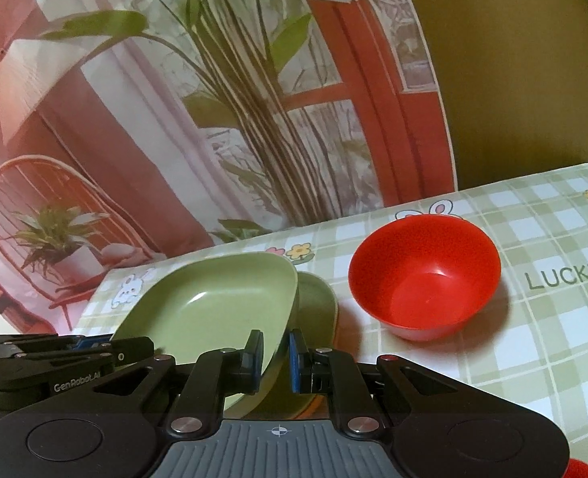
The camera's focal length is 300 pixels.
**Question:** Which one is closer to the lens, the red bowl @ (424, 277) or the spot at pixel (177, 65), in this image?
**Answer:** red bowl @ (424, 277)

